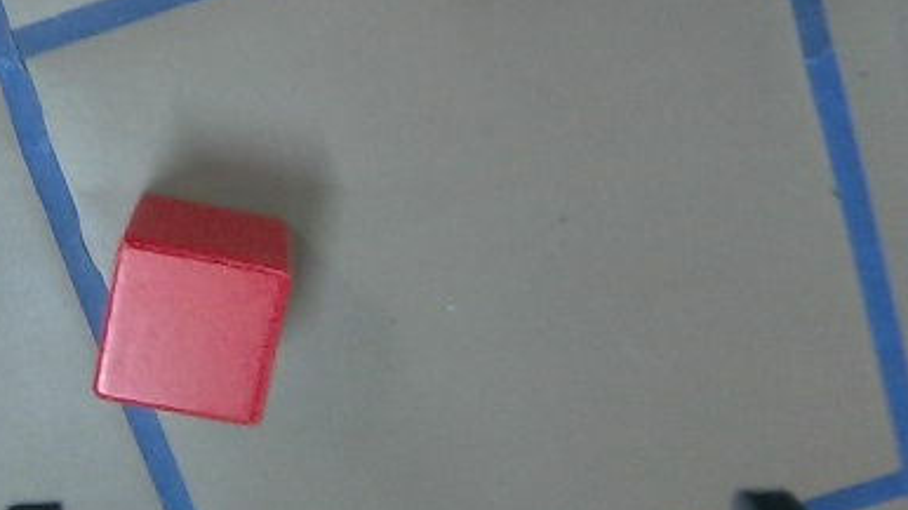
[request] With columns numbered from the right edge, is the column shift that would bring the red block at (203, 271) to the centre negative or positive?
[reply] negative
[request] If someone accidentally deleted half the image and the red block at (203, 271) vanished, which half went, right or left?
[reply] left
